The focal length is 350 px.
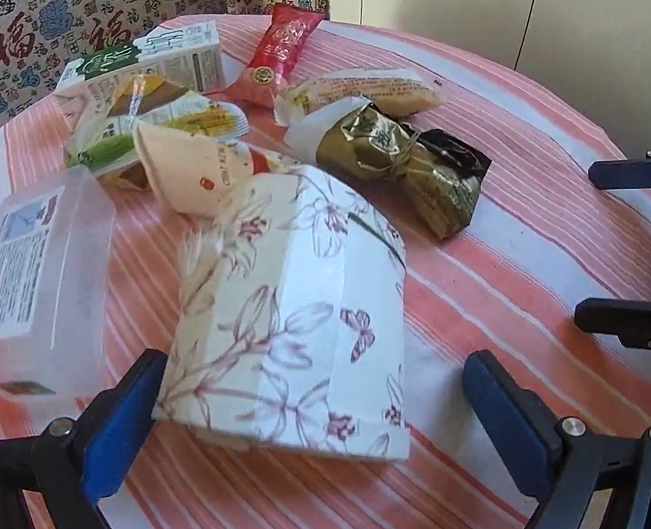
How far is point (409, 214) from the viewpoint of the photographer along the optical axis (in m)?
0.149

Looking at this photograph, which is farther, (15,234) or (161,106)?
(161,106)

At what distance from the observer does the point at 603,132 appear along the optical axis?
19.9 centimetres

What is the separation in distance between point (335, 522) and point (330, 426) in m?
0.042

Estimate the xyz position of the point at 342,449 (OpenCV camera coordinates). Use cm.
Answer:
(0.4, 4.3, 7.3)

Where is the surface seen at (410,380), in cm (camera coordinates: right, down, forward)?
(2.8, 3.9, 11.1)

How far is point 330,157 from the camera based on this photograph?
0.455 feet

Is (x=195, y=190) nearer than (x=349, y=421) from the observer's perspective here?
No

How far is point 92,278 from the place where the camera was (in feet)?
0.364

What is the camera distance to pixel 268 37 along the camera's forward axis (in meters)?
0.198

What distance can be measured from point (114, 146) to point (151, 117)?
2.1cm

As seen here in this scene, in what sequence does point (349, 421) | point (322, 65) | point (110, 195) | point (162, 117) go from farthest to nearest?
point (322, 65) > point (110, 195) > point (162, 117) > point (349, 421)

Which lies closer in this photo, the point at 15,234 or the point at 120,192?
the point at 15,234

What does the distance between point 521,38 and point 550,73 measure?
0.302 ft

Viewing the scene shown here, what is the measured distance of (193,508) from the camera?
8.5 cm

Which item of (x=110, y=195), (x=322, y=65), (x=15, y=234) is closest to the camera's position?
(x=15, y=234)

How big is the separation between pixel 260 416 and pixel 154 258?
95mm

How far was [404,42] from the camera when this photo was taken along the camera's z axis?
245 mm

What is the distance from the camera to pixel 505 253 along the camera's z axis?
0.456 feet

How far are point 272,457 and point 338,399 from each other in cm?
3.8

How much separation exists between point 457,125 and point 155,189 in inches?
6.55

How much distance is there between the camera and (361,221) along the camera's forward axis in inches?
4.29

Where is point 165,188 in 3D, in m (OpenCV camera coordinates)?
(-0.064, -0.030, 0.128)
